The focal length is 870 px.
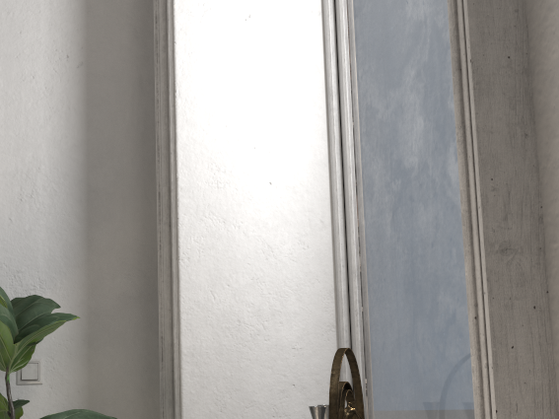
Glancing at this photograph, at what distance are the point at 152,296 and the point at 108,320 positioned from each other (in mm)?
161

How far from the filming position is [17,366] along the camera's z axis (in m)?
2.31

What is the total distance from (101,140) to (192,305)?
2.39 ft

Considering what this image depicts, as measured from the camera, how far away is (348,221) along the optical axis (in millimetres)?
2553

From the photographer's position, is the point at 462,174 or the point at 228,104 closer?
the point at 462,174

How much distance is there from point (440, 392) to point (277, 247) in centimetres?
74

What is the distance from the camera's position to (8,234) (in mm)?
2721

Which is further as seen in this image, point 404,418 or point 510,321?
point 404,418

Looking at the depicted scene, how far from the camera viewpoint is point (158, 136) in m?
2.64

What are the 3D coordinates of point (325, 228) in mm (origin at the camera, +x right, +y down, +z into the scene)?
(135, 56, 2596)

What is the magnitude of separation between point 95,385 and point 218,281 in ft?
1.88

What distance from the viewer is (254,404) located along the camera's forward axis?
8.00 ft

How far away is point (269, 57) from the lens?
8.73 ft

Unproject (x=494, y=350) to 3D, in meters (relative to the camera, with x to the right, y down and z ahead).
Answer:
(0.14, 0.09, 0.60)

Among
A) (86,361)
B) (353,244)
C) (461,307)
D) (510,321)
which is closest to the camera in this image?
(510,321)

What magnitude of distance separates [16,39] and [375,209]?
1.34 m

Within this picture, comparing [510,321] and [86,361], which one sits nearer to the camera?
[510,321]

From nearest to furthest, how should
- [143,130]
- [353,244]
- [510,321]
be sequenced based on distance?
[510,321]
[353,244]
[143,130]

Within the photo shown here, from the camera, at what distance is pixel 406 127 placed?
2201mm

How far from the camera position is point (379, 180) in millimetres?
2377

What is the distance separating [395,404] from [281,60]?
3.54 ft

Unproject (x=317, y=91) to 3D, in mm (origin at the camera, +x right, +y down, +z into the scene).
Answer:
(113, -354, 2677)

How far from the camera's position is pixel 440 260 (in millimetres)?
1996
